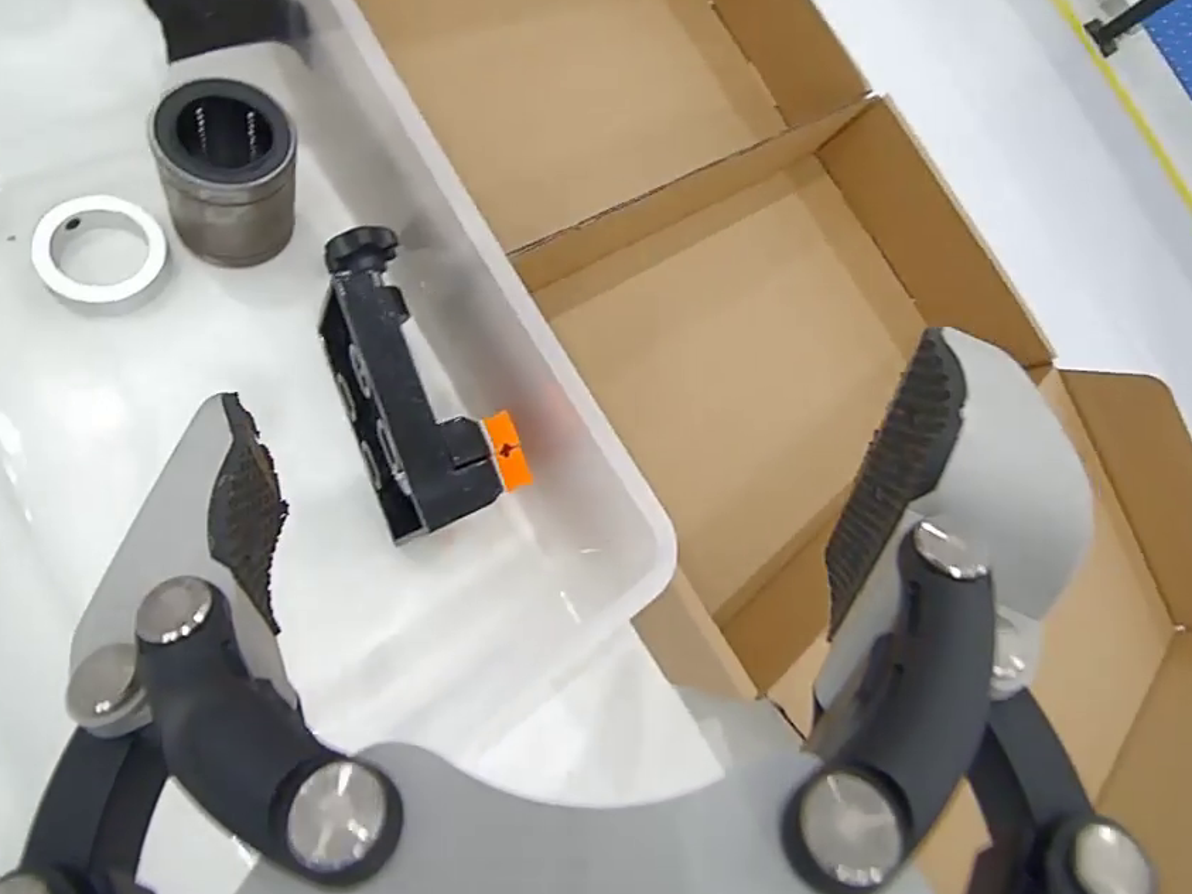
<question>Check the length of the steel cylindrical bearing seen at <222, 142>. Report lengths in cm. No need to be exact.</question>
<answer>8 cm, roughly.</answer>
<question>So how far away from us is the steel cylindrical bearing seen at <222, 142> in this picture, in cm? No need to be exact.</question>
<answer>Looks like 28 cm.</answer>
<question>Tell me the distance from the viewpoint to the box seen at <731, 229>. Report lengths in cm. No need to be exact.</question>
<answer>Its depth is about 44 cm.</answer>
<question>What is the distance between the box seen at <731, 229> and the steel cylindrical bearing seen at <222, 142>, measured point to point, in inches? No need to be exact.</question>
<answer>Just about 11 in.</answer>
